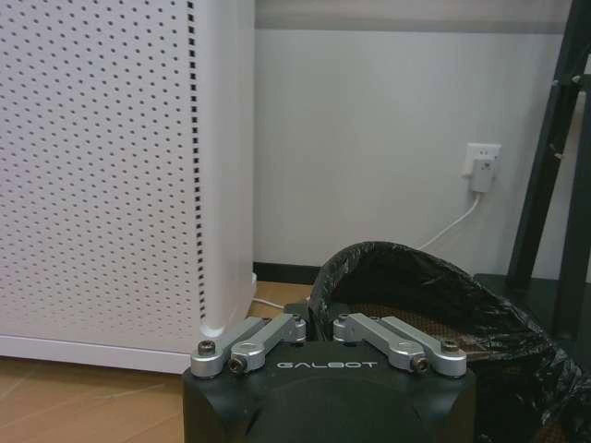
depth difference (the spot at (398, 173) farther than the trash bin at (433, 296))	25.9 inches.
depth difference (the spot at (492, 86) farther than the spot at (173, 383))	8.2 inches.
depth difference (the spot at (338, 70) farther than the spot at (238, 307))	7.5 inches.
the spot at (348, 166) camera range	38.4 inches.
